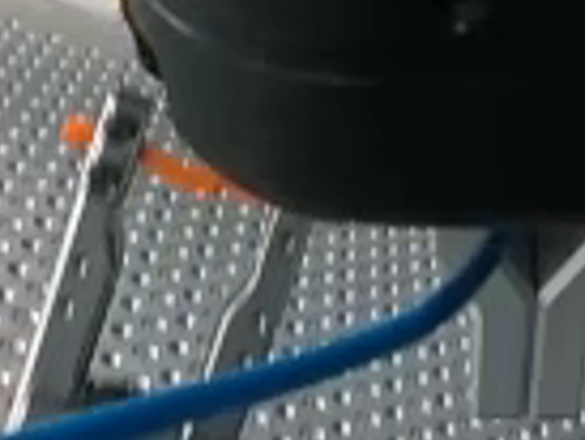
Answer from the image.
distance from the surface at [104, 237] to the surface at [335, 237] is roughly 404 mm
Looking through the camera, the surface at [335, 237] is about 580 mm away.
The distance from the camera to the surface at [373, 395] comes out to 469 mm.
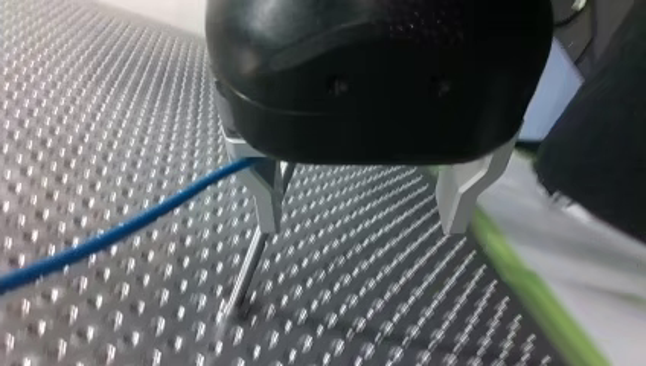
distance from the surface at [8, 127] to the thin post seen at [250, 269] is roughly 213 mm
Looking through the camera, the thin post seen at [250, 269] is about 246 mm away.
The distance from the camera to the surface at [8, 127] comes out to 321 mm.
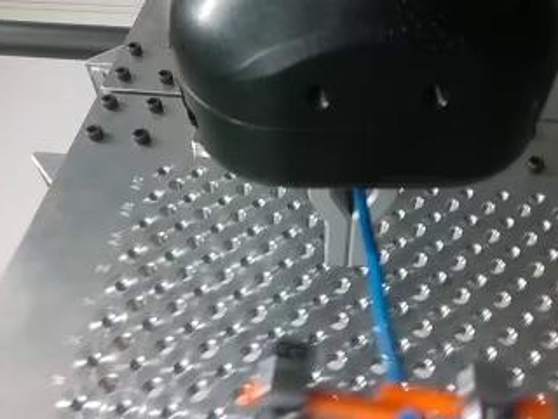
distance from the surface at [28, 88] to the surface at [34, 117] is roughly 41 mm
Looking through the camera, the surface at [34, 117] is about 408 mm away.
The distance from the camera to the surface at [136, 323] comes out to 257 mm.
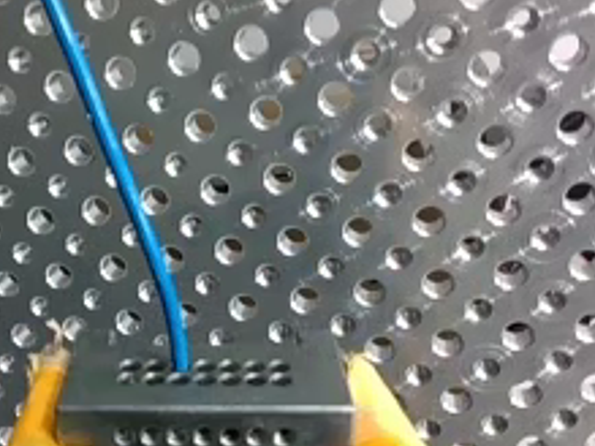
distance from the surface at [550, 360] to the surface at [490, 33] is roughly 98 mm
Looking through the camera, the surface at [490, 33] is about 227 mm away.
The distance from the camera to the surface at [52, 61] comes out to 241 mm.
